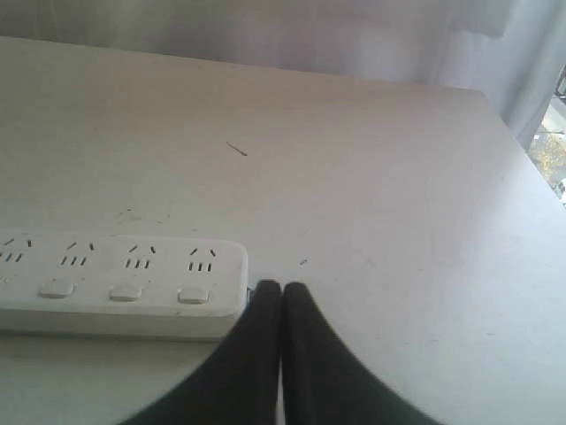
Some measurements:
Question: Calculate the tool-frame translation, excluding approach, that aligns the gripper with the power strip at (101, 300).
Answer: 10.7 cm left, 8.1 cm down

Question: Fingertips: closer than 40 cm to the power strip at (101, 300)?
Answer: yes

